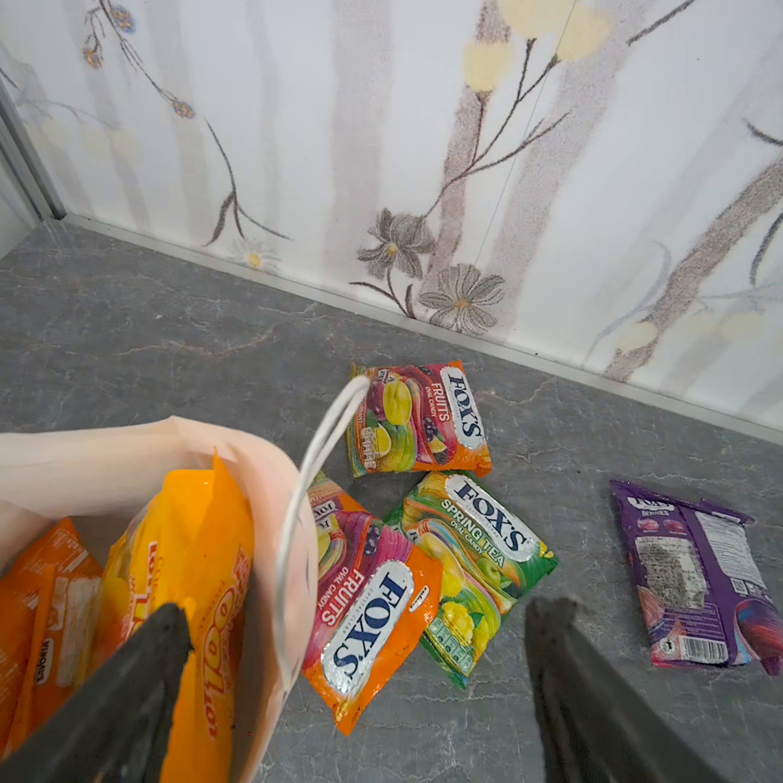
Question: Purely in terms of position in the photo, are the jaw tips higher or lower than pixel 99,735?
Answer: higher

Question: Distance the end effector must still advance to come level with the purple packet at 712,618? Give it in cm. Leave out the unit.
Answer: 19.1

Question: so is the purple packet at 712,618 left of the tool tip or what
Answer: no

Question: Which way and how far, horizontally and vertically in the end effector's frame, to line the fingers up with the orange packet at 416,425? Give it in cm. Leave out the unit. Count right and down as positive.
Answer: (6.8, 14.8)

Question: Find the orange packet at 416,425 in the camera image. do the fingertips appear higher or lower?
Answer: lower

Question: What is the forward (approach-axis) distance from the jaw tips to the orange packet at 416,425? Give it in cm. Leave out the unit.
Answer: 31.7

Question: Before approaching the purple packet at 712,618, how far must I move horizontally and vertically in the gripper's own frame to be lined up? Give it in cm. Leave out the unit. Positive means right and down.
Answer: (30.8, 24.8)

